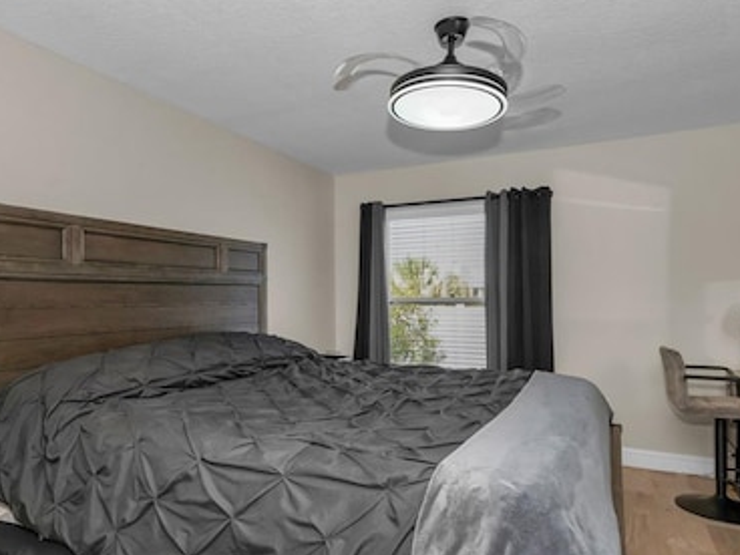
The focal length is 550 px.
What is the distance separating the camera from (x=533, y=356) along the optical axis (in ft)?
14.3

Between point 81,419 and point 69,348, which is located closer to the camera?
point 81,419

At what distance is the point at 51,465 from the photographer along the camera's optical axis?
175cm

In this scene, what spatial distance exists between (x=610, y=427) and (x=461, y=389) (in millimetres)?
678

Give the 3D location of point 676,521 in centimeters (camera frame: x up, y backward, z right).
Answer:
(-139, -318, 171)

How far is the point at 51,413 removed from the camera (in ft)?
6.12

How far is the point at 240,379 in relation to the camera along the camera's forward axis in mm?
2717

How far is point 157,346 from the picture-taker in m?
2.58

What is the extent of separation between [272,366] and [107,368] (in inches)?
40.2

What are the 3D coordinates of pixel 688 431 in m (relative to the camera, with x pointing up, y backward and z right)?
(-1.13, -4.13, 2.27)

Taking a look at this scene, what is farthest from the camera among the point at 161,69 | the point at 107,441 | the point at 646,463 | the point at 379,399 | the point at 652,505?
the point at 646,463

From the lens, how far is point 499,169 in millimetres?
4717

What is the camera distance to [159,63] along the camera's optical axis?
2.77 metres

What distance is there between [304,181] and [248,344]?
2.04 metres

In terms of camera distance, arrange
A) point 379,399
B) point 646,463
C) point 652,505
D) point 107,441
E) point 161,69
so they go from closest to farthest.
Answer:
point 107,441 → point 379,399 → point 161,69 → point 652,505 → point 646,463

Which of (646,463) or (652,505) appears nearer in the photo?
(652,505)

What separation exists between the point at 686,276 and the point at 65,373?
4.07m

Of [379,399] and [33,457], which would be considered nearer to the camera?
[33,457]

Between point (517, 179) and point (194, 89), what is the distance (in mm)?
2659

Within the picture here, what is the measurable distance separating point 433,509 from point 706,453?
12.0 ft

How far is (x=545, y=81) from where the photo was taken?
322 cm

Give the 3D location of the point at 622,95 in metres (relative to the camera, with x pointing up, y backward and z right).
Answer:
(1.02, -3.48, 1.42)

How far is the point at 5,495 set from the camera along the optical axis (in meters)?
1.80
